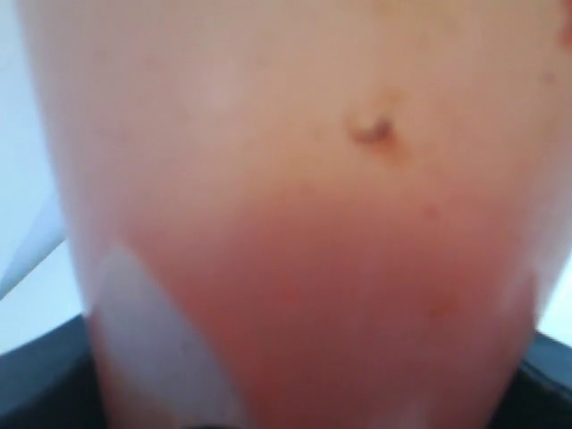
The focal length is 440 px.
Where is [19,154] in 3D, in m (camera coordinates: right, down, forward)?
(-0.200, -0.031, 0.334)

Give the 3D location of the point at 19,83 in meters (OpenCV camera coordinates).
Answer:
(-0.187, -0.078, 0.313)

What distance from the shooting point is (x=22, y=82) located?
314mm

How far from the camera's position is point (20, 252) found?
0.37 m

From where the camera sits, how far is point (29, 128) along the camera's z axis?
33.2 cm

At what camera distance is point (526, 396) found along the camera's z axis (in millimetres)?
73

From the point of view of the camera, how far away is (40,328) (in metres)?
0.37

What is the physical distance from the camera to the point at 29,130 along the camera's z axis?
33.3 centimetres

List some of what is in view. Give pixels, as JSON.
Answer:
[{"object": "bottle", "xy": [295, 224]}]

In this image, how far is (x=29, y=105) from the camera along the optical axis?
32.4 centimetres

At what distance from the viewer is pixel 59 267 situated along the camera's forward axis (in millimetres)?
402
